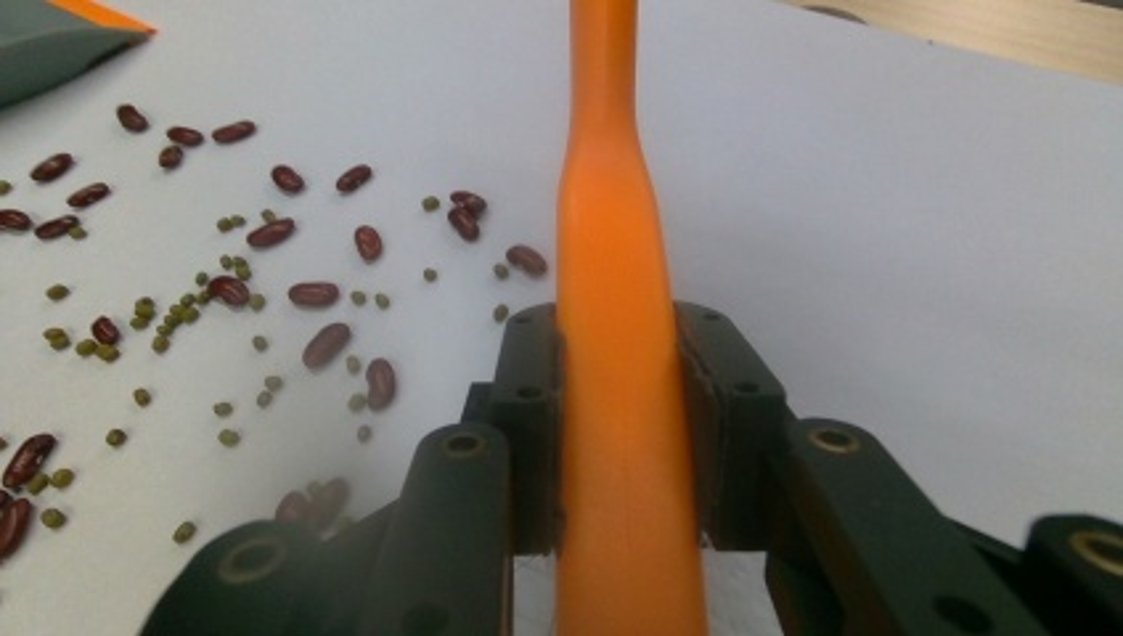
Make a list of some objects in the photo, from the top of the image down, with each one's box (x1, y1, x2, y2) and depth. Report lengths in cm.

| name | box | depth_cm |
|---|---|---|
| red kidney bean | [117, 103, 148, 132] | 24.3 |
| red kidney bean | [212, 119, 257, 143] | 23.7 |
| red kidney bean | [167, 127, 204, 148] | 23.6 |
| red kidney bean | [29, 154, 74, 183] | 22.9 |
| red kidney bean | [336, 164, 373, 193] | 21.9 |
| red kidney bean | [270, 164, 305, 193] | 21.9 |
| red kidney bean | [66, 183, 111, 209] | 22.1 |
| red kidney bean | [448, 207, 479, 241] | 20.3 |
| red kidney bean | [34, 215, 79, 241] | 21.3 |
| red kidney bean | [246, 217, 297, 249] | 20.6 |
| red kidney bean | [355, 225, 381, 262] | 20.3 |
| red kidney bean | [506, 244, 548, 278] | 19.5 |
| red kidney bean | [207, 276, 252, 307] | 19.2 |
| red kidney bean | [289, 281, 339, 307] | 19.1 |
| red kidney bean | [302, 323, 352, 368] | 18.1 |
| red kidney bean | [366, 358, 397, 411] | 17.4 |
| red kidney bean | [3, 432, 56, 488] | 16.4 |

